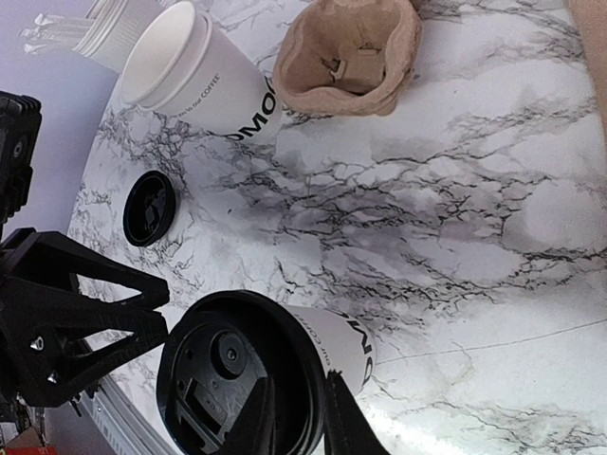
### Is the point at (383, 75) out past 9 cm from the camera? True or false?
True

### What is the true 3D distance from the point at (376, 419) to the point at (383, 75)?
About 24.9 cm

### How far from the camera would you say the point at (266, 191) is?
About 28.1 cm

